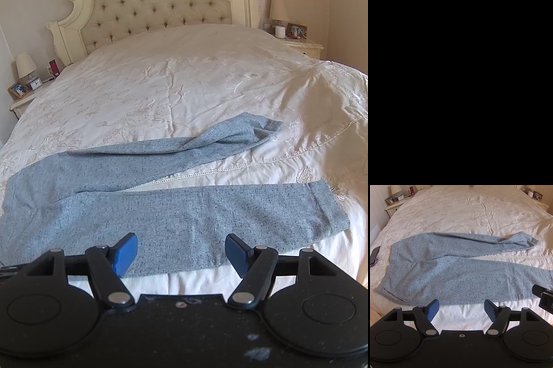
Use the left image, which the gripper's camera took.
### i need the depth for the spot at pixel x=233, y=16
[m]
The spot at pixel x=233, y=16 sits about 1.441 metres away.

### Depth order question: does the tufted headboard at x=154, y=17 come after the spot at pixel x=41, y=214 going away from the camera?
Yes

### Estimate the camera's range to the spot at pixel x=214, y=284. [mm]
314 millimetres.

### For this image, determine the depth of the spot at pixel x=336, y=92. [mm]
About 471 millimetres.

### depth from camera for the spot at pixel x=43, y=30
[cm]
Looks like 123.9 centimetres.

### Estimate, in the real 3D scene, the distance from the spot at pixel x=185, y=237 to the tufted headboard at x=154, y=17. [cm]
About 184.3 centimetres apart.

